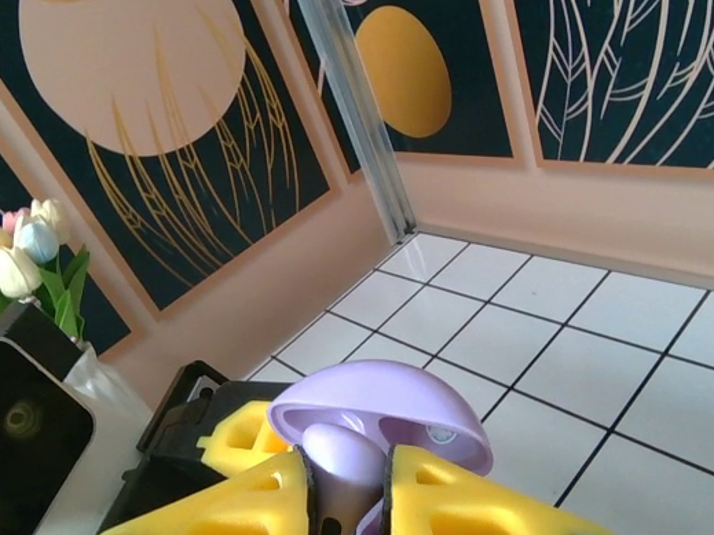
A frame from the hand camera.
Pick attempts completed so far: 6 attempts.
> Work out how far the point at column 355, row 41 is from the camera's viewpoint. Answer in centimetres. No need to be exact.
76
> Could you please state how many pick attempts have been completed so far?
So far, 6 attempts have been completed.
> So is the point at column 524, row 376 further from the camera than 100 centimetres, would you say? Return a boolean.
false
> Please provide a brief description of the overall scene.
A rounded lilac object is positioned between two yellow fingers, with a curved lilac shell just behind it. The surface is covered in white tiles with dark lines, and the walls bear dark panels decorated with gold and pale plant motifs. Pale tulips and a dark, glossy item are visible at the left edge.
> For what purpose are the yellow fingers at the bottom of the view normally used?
Grasping and holding objects.
> how far away is the point at column 528, row 471 from the camera in this shot
Answer in centimetres. No need to be exact.
45
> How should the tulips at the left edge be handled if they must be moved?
They should be held gently by the stems so that the petals and leaves are not crushed.
> Tell me if the point at column 409, row 198 is farther away than the purple earbud located at column 341, row 477. Return a boolean.
true
